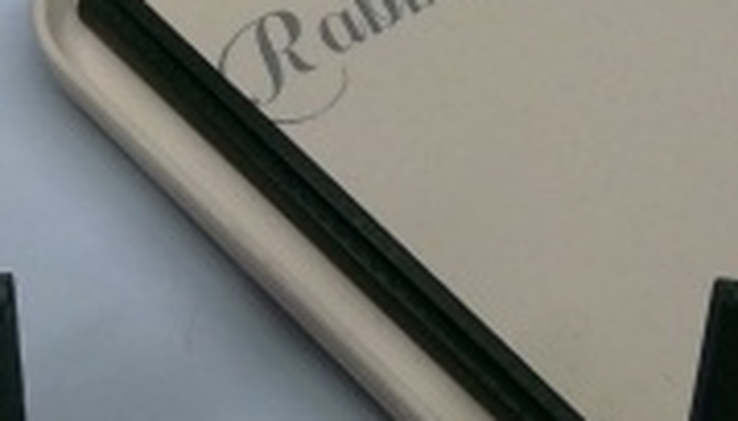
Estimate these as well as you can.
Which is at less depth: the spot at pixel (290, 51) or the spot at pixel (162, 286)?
the spot at pixel (162, 286)
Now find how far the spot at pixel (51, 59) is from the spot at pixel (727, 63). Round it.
around 16 centimeters
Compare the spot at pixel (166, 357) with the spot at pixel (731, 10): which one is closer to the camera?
the spot at pixel (166, 357)
